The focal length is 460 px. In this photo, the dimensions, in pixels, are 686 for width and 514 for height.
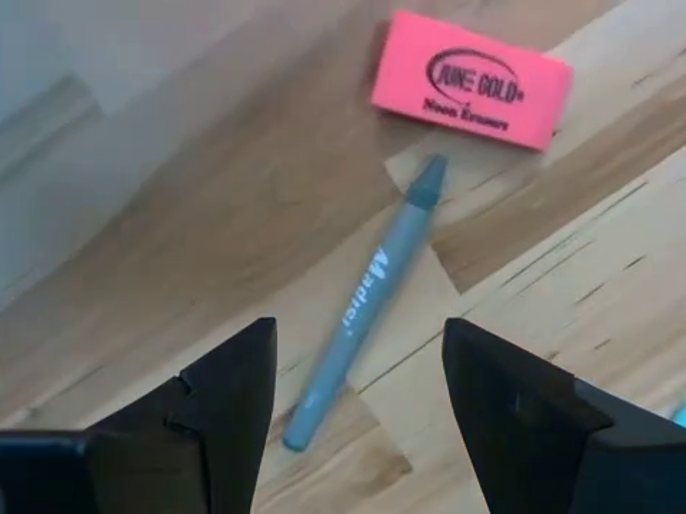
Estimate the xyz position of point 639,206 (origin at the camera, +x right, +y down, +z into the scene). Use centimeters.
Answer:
(8.6, -1.5, 13.7)

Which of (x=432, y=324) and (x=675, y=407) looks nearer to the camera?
(x=432, y=324)

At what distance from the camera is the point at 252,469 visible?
8.2 centimetres

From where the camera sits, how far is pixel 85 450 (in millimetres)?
34

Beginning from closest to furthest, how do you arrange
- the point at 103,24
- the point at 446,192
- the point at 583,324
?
1. the point at 103,24
2. the point at 446,192
3. the point at 583,324

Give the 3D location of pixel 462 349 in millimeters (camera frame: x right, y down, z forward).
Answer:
(24, 19, 95)

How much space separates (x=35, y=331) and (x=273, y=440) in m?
0.071

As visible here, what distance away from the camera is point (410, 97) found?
10.7 centimetres

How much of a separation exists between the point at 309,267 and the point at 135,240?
44 millimetres

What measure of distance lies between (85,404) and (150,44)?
9.3 centimetres

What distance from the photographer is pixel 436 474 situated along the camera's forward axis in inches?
5.88

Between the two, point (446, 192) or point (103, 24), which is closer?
point (103, 24)

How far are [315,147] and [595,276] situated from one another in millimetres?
91

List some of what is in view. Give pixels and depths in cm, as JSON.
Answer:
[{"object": "grey-blue crayon", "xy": [365, 321], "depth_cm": 12.5}, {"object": "pink eraser", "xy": [470, 99], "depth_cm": 11.0}]

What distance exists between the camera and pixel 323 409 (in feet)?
0.428

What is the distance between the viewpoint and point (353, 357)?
0.422 feet

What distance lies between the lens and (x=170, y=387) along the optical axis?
0.224ft

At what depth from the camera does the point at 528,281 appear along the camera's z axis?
0.444 feet
